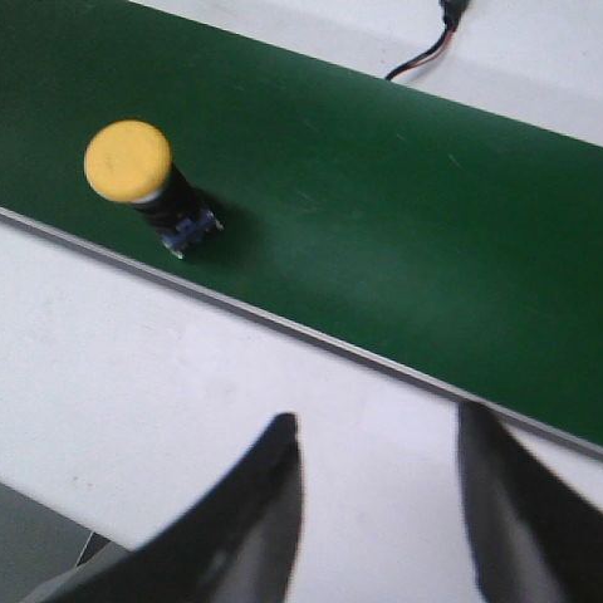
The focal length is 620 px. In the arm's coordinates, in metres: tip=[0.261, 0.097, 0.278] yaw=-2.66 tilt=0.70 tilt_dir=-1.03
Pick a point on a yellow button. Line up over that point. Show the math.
Yellow button: pixel (127, 160)
Spot straight below the gripper: (410, 488)
Error right in the image ≈ -0.109 m
Error up in the image ≈ 0.126 m
Image right, in the arm's axes = (cos(yaw), sin(yaw)) = (cos(-2.66), sin(-2.66)) = (-0.886, -0.463)
Image up, in the arm's axes = (-sin(yaw), cos(yaw)) = (0.463, -0.886)
Move = error right · image right + error up · image up = -0.109 · (-0.886, -0.463) + 0.126 · (0.463, -0.886) = (0.155, -0.061) m
New position = tip + move = (0.261, 0.097) + (0.155, -0.061) = (0.416, 0.036) m
Distance to move = √(0.155² + (-0.061)²) = 0.167 m
Lined up already (within 0.02 m)? 0.167 ≥ 0.02, so no
